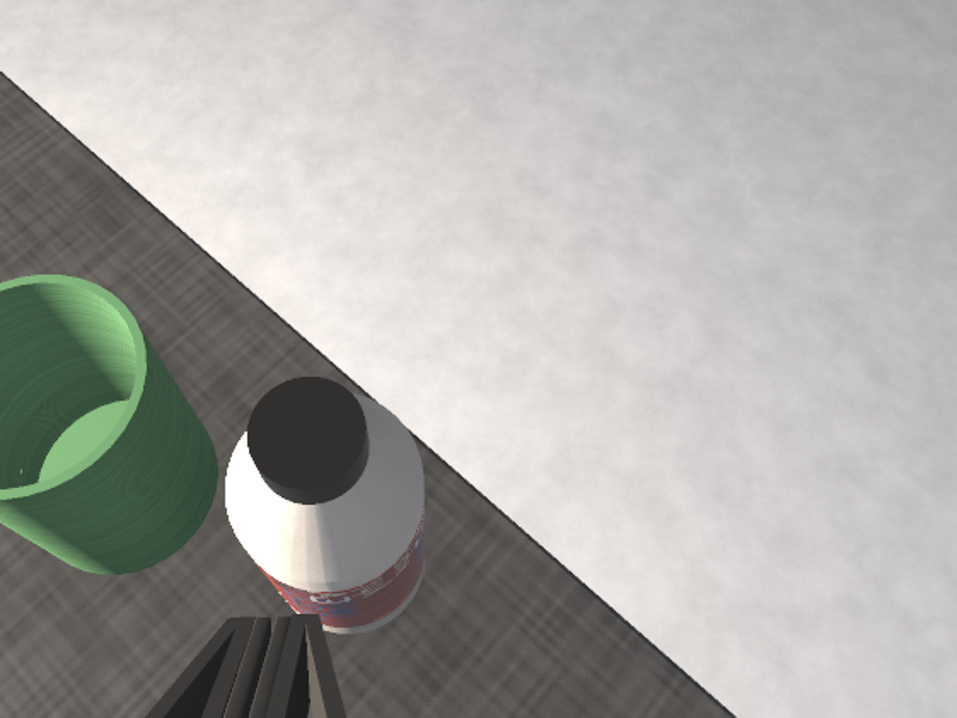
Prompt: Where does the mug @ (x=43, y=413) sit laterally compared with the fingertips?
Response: 4.8 inches to the left

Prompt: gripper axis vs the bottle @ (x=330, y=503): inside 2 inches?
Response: Yep

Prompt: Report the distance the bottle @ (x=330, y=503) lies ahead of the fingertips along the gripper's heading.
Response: ~4.8 inches

